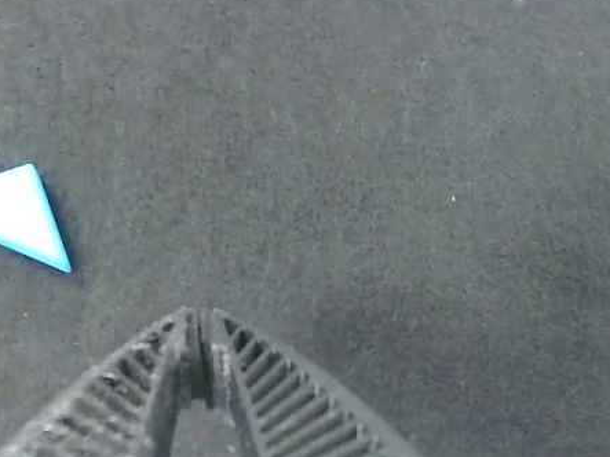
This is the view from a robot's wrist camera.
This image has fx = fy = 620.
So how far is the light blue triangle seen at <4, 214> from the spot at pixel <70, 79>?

0.052m

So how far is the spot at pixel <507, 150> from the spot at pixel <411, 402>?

0.089m

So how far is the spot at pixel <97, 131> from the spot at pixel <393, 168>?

0.095m

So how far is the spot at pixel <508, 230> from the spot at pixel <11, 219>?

0.150m

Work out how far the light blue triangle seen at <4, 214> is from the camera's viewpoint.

0.173m or so.

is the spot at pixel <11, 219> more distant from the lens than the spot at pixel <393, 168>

No

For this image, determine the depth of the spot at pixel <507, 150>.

About 0.212m.

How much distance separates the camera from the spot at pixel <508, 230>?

Roughly 0.202m.

